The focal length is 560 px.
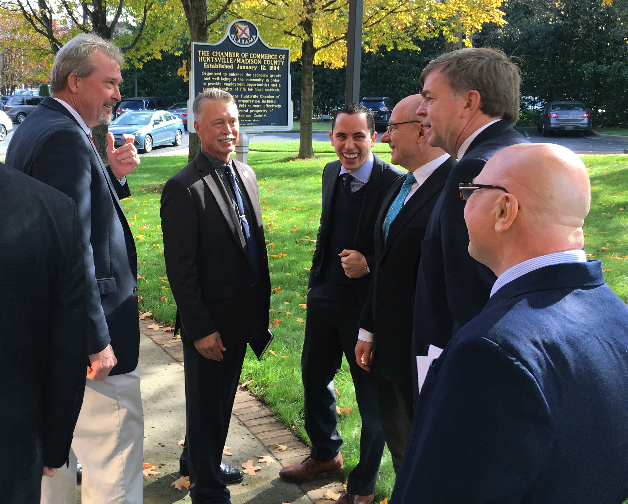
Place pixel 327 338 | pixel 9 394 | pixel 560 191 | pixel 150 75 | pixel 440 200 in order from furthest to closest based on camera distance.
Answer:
pixel 150 75 > pixel 327 338 > pixel 440 200 > pixel 9 394 > pixel 560 191

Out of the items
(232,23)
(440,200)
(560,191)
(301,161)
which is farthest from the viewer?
(301,161)

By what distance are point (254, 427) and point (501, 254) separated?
3.02 metres

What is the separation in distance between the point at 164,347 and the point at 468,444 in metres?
4.53

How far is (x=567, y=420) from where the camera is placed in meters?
1.09

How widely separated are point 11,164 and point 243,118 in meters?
3.95

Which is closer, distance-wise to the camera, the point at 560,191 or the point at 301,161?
the point at 560,191

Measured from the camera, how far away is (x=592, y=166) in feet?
43.9

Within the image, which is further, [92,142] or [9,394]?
[92,142]

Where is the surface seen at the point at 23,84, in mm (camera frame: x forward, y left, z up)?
(53844, 28043, 16225)

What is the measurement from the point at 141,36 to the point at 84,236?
1524 cm

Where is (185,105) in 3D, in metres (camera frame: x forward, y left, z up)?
(37.78, 8.68, 9.93)

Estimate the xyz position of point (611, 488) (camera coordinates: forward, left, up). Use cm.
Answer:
(116, -62, -49)

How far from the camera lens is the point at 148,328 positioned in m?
5.77

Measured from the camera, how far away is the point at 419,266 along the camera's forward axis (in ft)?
7.66

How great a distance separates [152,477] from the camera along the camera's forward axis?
11.1 ft

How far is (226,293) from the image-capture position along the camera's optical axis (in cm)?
311

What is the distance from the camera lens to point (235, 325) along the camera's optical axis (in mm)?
3162

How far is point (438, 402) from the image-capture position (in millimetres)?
1161

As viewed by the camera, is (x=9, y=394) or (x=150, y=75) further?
(x=150, y=75)

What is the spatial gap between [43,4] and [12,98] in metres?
26.5

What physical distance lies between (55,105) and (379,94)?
36993mm

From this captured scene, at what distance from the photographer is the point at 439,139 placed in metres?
2.35
